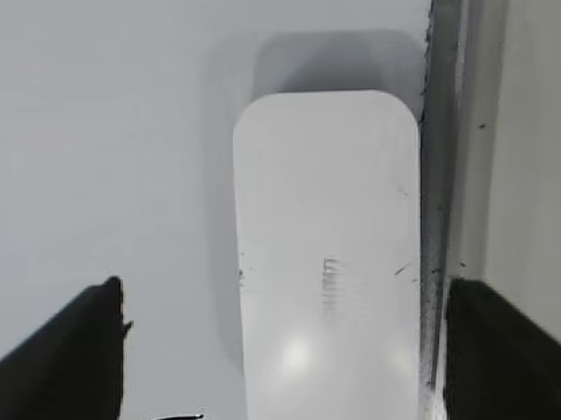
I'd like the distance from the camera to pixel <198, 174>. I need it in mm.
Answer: 247 millimeters
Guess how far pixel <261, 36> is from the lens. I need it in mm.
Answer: 233 millimeters
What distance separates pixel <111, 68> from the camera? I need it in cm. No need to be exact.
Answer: 24 centimeters
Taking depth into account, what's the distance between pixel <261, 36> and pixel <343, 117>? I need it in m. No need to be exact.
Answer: 0.05 meters
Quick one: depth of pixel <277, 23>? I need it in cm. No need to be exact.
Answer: 23 centimeters
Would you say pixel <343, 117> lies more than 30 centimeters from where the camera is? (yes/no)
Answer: no
